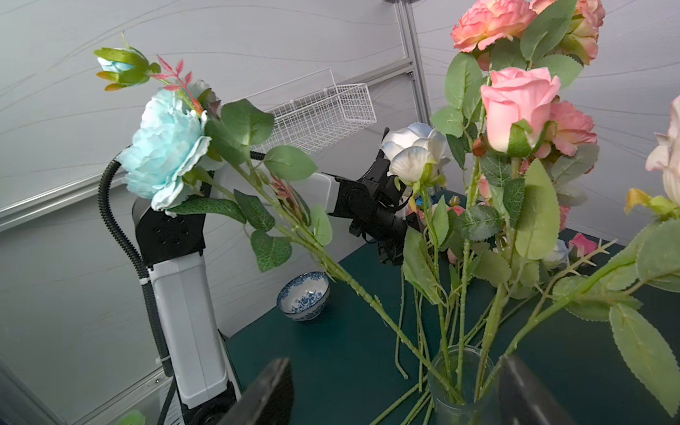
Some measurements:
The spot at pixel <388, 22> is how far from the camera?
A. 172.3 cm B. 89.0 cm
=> B
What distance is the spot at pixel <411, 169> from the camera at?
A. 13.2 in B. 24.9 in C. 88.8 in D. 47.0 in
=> A
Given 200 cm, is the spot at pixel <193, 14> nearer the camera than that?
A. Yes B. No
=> A
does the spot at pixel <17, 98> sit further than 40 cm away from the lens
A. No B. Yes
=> B
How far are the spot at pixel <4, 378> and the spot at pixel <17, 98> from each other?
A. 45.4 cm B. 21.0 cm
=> A
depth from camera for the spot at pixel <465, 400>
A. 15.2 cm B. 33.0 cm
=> B
